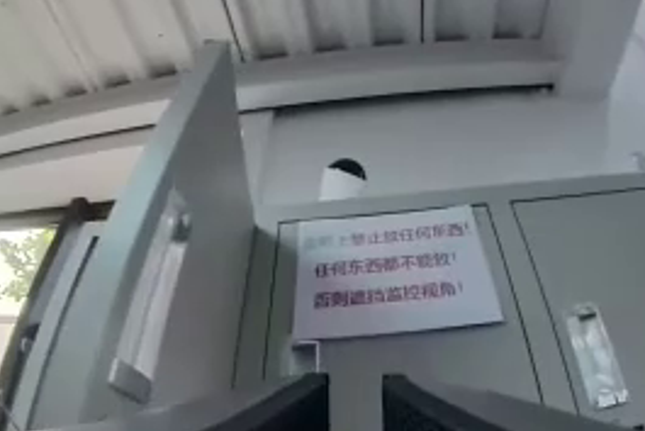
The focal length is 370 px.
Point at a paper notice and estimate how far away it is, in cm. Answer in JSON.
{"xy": [395, 276], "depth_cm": 38.9}
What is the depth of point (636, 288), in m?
0.345
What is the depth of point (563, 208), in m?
0.428
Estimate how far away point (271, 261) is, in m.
0.414
